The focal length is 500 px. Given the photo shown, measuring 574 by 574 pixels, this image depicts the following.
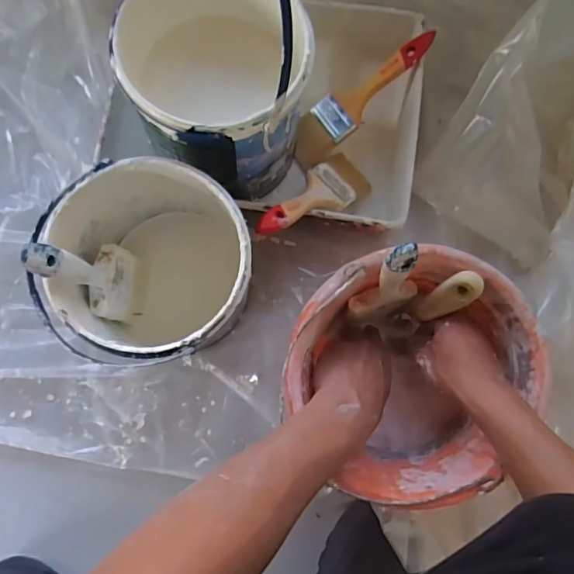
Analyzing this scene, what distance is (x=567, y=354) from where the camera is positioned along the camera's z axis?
19.47 inches

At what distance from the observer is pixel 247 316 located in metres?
0.626

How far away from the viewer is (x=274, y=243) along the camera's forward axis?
2.096 feet

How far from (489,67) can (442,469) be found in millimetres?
455

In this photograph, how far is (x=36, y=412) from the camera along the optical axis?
600 mm

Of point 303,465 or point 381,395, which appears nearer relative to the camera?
point 303,465

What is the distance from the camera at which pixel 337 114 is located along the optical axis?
0.621 meters

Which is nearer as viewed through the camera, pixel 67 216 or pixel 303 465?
pixel 303 465

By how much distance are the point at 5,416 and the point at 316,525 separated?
0.395m

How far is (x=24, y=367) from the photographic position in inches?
23.44

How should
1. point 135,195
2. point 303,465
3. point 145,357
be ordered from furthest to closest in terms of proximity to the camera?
1. point 135,195
2. point 145,357
3. point 303,465

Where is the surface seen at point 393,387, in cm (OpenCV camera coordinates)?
(12.2, 11.5, 56.7)

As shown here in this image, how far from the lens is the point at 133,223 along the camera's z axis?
1.928ft

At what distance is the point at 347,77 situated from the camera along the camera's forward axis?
2.154 feet

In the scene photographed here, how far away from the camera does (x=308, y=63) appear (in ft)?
1.488

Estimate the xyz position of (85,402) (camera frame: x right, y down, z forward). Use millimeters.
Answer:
(-244, 140, 603)

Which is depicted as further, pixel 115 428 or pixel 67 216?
pixel 115 428

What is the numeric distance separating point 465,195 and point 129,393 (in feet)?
1.573

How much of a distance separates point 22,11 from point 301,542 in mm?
757

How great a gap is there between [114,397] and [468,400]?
15.93 inches

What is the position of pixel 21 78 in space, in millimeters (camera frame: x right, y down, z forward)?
(-346, -271, 647)

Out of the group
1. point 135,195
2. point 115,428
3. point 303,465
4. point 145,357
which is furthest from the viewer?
point 115,428

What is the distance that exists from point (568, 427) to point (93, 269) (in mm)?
496
